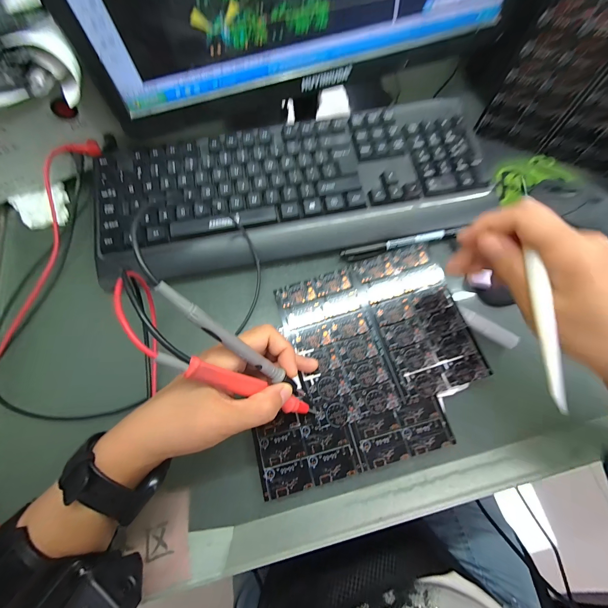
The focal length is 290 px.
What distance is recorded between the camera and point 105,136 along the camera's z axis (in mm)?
338

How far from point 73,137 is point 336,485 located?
1.488ft

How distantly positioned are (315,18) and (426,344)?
32.7 cm

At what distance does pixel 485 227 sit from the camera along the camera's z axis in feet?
0.655

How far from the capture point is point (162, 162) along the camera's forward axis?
32.6 centimetres

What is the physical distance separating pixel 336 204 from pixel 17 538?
0.354 metres

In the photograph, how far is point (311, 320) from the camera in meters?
0.288

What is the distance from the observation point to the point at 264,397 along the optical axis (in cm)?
20.8

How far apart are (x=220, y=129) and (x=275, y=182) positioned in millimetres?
131

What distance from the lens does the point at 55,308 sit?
33.4 centimetres

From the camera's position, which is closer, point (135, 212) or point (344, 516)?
point (344, 516)

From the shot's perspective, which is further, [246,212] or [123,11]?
[123,11]

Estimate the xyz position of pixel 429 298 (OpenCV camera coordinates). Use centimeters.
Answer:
(12.5, -0.5, 28.7)

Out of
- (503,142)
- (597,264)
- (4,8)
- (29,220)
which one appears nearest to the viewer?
(597,264)

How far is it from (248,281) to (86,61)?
0.234 meters

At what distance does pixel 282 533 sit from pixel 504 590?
0.341 metres

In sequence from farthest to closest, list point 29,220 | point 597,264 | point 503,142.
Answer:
point 503,142, point 29,220, point 597,264

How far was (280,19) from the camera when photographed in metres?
0.266

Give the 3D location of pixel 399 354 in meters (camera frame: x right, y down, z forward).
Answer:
(0.090, 0.047, 0.271)

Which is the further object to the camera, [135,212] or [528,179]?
[528,179]

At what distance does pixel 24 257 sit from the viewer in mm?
337

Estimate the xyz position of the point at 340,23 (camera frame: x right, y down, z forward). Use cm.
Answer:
(3.6, -27.4, 28.2)

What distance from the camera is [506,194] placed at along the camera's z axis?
34.5 cm
